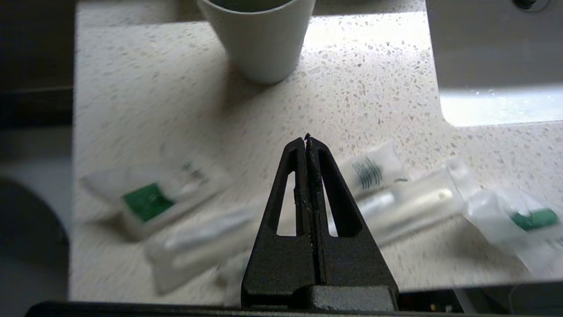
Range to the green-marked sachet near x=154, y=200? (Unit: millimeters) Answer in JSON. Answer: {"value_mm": 208}
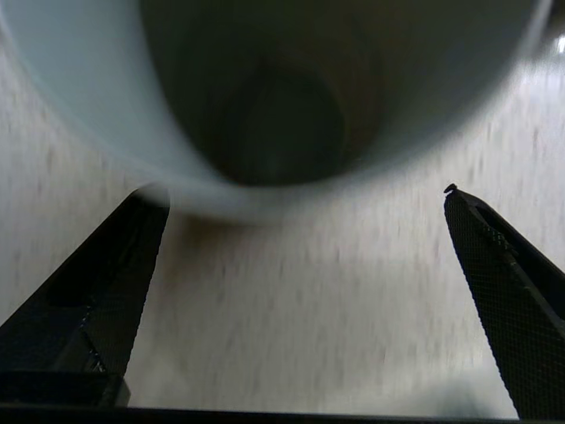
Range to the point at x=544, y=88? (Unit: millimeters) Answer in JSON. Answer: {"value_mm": 165}
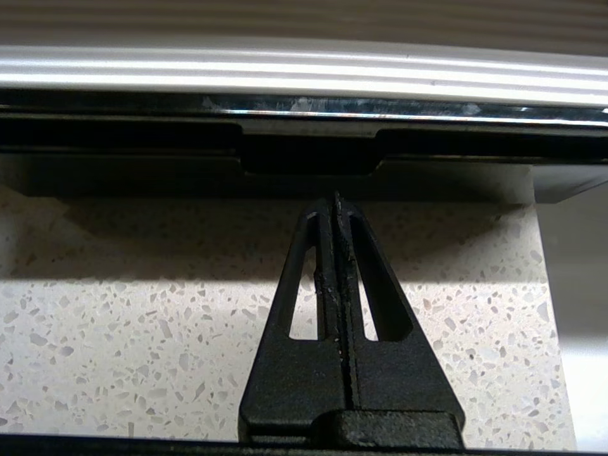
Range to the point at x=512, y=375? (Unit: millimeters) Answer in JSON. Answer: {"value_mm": 170}
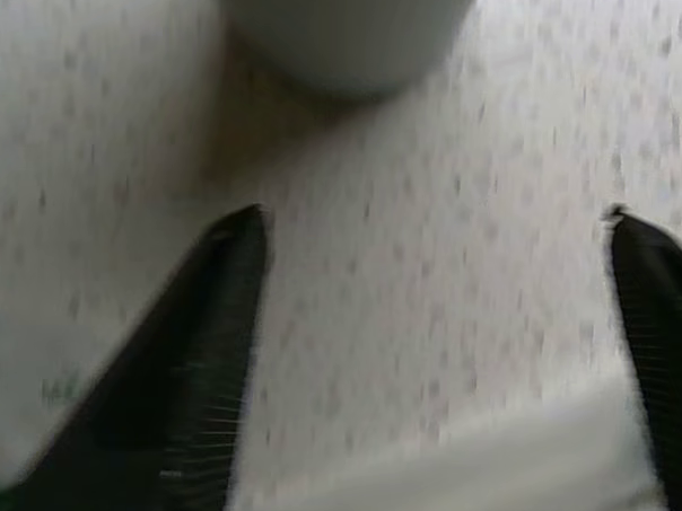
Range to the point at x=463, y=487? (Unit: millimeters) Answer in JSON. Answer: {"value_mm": 178}
